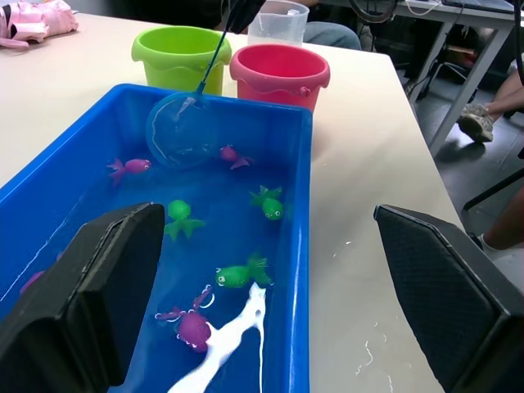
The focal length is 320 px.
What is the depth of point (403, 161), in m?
0.425
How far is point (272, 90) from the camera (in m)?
0.359
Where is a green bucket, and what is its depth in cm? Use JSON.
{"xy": [173, 60], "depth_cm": 37.6}
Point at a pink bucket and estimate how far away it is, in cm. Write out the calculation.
Pixel: (281, 83)
Edges: (230, 65), (327, 83)
Size in the image = √((327 - 230)² + (83 - 65)²) = 99 px
Real size ≈ 11.8 cm
Depth = focal length · real size / size in the image = 320 · 11.8 / 99 = 38.1 cm
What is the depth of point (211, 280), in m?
0.234
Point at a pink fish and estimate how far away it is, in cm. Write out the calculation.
Pixel: (137, 165)
Edges: (110, 174), (142, 158)
Size in the image = √((142 - 110)² + (174 - 158)²) = 36 px
Real size ≈ 3.4 cm
Depth = focal length · real size / size in the image = 320 · 3.4 / 36 = 30.2 cm
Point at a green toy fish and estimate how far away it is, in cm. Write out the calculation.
Pixel: (235, 276)
Edges: (215, 279), (265, 268)
Size in the image = √((265 - 215)² + (279 - 268)²) = 51 px
Real size ≈ 3.7 cm
Depth = focal length · real size / size in the image = 320 · 3.7 / 51 = 23.2 cm
